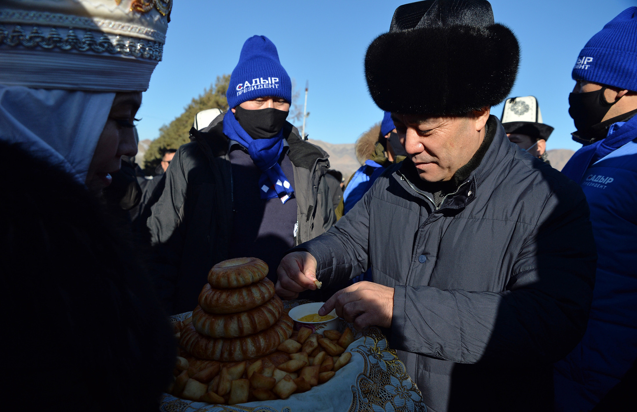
how wide would u say the stacked round bread is

The stacked round bread: about 0.22 meters.

Looking at this picture, how long is the small white bowl at x=311, y=310?

It's about 0.11 meters long.

Tell me the distance between the camera and the blue scarf at x=262, y=159.

I'd say 1.56 meters.

So which is further, the black face mask at x=261, y=121 or the stacked round bread?

It's the black face mask.

The yellow butter in bowl at x=316, y=317 — real length?

0.08 meters end to end.

